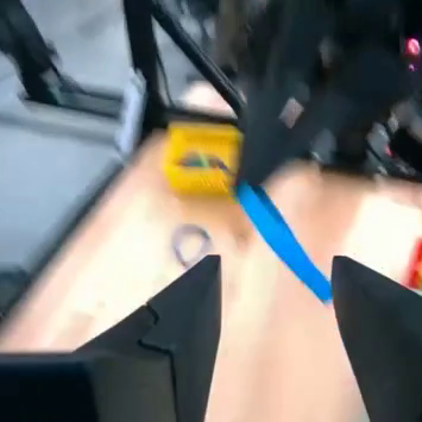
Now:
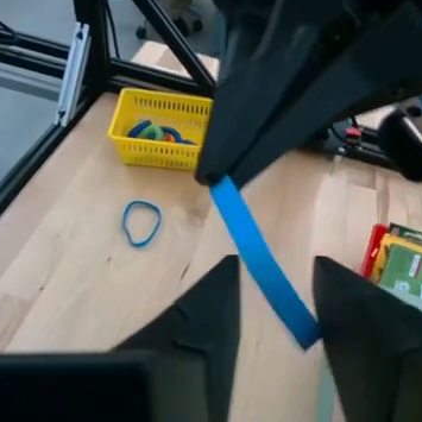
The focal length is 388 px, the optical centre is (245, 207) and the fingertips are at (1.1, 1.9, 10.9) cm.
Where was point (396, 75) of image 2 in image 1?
[376, 96]
